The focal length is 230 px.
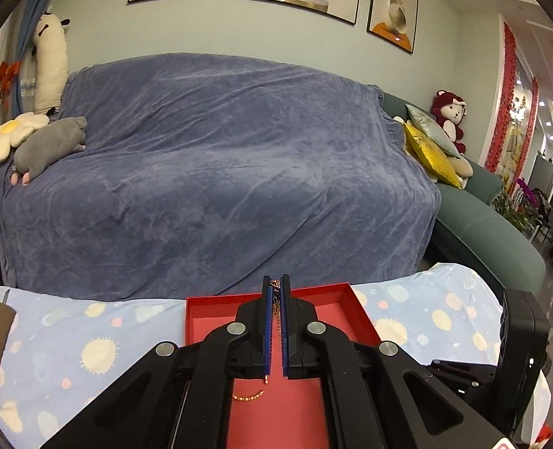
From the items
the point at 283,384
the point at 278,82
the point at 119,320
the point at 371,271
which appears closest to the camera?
the point at 283,384

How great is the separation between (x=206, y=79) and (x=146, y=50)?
21.95 inches

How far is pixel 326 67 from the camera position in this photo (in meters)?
1.257

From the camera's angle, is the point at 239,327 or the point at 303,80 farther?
the point at 303,80

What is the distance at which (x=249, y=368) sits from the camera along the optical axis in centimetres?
6.6

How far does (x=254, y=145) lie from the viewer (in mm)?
966

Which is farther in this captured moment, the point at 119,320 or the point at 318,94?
the point at 318,94

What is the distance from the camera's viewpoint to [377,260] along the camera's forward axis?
2.979 ft

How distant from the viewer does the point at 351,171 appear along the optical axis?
920 mm

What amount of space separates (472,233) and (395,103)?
1.105 m

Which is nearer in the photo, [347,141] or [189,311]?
[189,311]

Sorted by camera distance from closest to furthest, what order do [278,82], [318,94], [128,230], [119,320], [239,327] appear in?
1. [239,327]
2. [119,320]
3. [128,230]
4. [278,82]
5. [318,94]

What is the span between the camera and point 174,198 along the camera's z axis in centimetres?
65.2

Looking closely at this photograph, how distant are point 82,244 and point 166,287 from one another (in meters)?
0.357

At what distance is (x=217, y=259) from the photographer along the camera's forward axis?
0.736 meters

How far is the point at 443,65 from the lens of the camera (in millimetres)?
1341

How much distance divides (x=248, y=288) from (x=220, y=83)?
3.080 feet

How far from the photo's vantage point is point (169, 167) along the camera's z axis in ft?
2.347

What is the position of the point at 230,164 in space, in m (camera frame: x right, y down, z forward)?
(-0.163, -0.214, 0.792)

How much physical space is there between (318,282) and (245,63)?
1183mm

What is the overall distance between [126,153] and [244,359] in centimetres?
102.6

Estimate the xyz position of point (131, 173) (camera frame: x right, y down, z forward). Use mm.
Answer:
(-501, -177, 669)

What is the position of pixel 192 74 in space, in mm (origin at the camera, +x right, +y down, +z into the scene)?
(-428, -760, 926)
